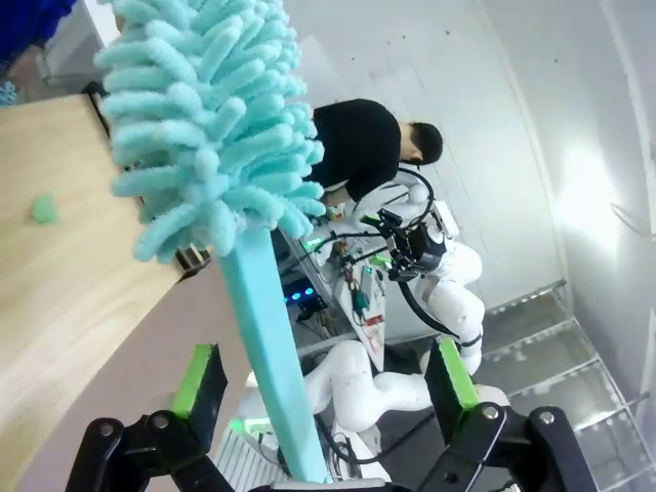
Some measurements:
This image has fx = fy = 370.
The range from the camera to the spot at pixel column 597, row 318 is 2.8 m.
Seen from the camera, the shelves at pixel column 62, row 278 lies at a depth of 0.2 m.
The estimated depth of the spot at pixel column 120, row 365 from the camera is 0.6 m.
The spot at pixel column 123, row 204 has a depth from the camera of 0.3 m.
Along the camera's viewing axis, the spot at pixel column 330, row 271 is 2.2 m out.
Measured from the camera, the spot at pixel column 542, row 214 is 3.3 m away.
